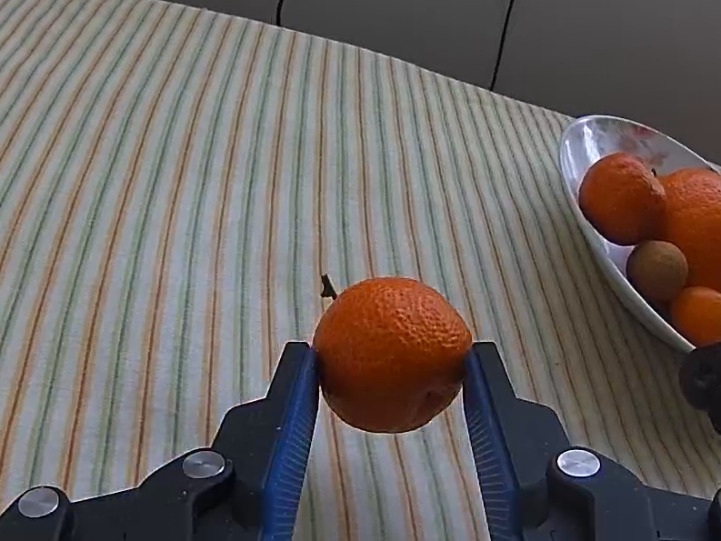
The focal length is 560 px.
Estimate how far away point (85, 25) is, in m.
0.240
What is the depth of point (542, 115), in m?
0.333
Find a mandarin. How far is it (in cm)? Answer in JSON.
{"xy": [391, 367], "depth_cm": 10.7}
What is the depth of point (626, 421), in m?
0.187
